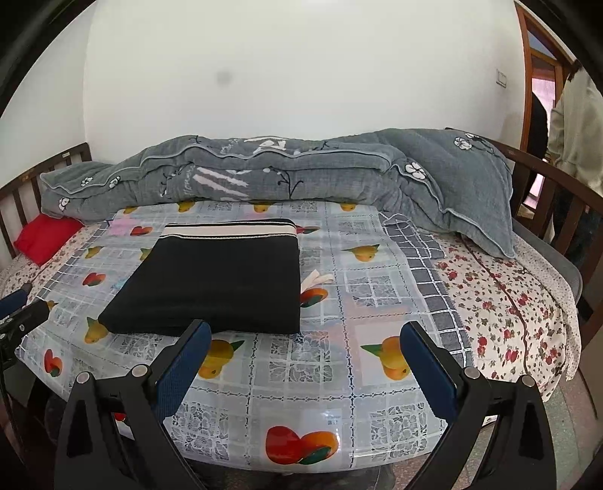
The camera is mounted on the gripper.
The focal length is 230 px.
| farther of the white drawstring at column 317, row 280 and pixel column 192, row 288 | white drawstring at column 317, row 280 |
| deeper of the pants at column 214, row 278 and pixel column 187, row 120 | pixel column 187, row 120 |
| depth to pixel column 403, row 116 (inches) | 30.8 |
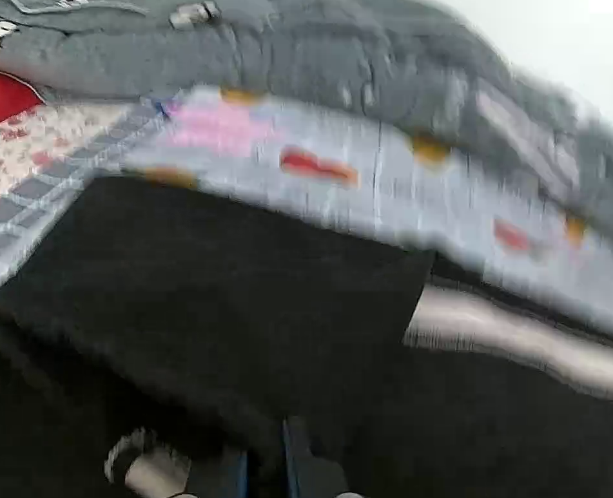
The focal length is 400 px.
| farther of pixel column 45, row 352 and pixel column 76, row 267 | pixel column 76, row 267 |
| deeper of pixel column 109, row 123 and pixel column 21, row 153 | pixel column 109, row 123 |
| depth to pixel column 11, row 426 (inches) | 4.4 |
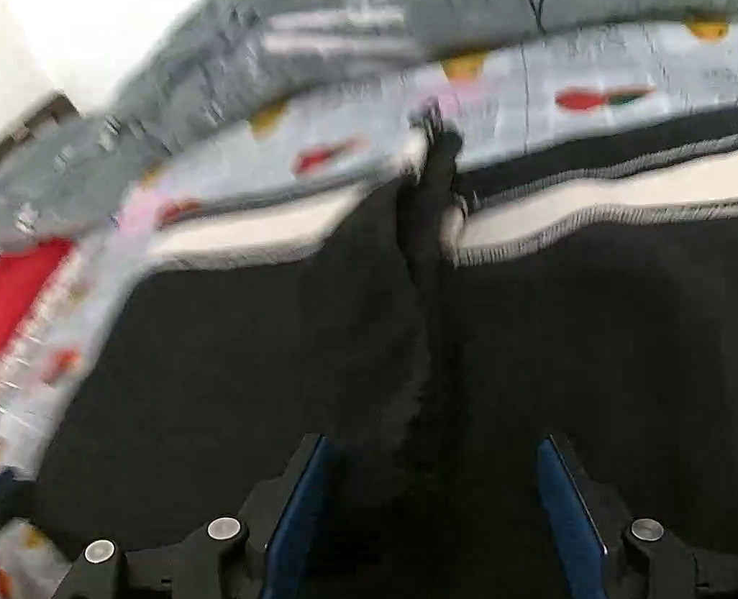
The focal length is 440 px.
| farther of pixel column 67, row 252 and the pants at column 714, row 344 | pixel column 67, row 252 |
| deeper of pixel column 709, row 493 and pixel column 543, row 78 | pixel column 543, row 78 |
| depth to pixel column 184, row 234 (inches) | 11.9 |
